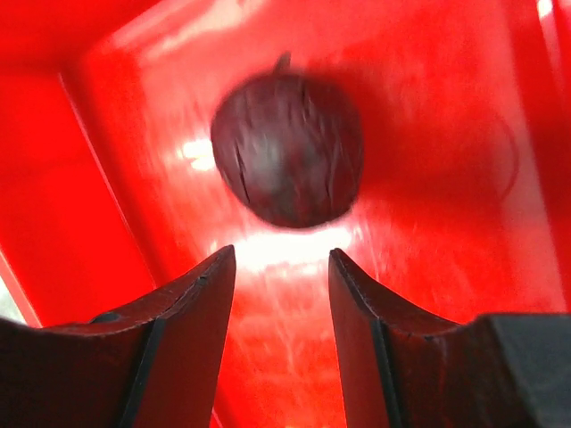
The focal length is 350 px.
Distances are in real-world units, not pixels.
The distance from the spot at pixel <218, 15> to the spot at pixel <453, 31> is 0.112 m.
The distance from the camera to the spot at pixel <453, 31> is 0.147 m.
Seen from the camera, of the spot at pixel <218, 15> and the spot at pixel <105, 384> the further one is the spot at pixel <218, 15>.
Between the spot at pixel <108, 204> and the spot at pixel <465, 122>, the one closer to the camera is the spot at pixel <465, 122>.
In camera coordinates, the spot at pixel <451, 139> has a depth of 0.160 m.
